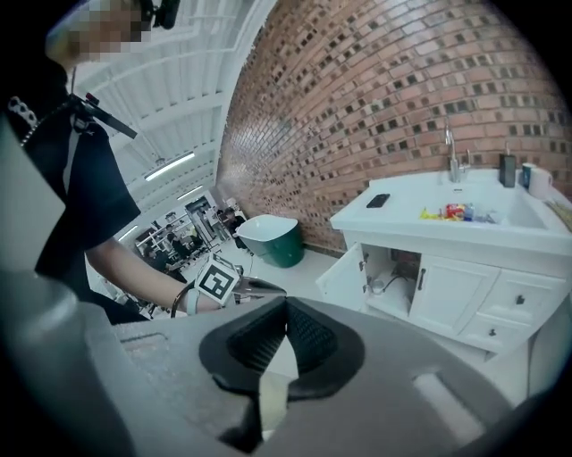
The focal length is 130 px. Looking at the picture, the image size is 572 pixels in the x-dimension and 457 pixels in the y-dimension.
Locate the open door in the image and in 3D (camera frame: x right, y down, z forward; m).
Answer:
(343, 276), at (0.252, 0.201, 0.550)

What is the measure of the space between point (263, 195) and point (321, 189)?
133.3 cm

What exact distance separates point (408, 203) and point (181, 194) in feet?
22.931

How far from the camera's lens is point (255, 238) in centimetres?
175.9

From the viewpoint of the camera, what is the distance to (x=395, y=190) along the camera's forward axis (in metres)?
0.586

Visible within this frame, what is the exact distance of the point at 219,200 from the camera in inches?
234.10

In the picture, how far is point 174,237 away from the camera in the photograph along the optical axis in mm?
4701

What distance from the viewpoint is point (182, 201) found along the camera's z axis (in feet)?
17.599

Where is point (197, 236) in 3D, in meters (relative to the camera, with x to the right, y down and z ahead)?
(-3.646, 0.250, 4.902)

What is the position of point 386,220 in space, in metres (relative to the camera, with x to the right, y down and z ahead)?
(0.331, -0.033, 0.385)

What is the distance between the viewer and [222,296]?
23.0cm

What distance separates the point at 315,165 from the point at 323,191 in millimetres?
247

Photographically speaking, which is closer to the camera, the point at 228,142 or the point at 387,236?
the point at 387,236

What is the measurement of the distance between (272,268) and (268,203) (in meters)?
1.089

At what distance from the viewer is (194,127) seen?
2.117 metres

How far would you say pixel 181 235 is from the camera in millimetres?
4825

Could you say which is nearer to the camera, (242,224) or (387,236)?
(387,236)

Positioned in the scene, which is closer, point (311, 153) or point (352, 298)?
point (352, 298)
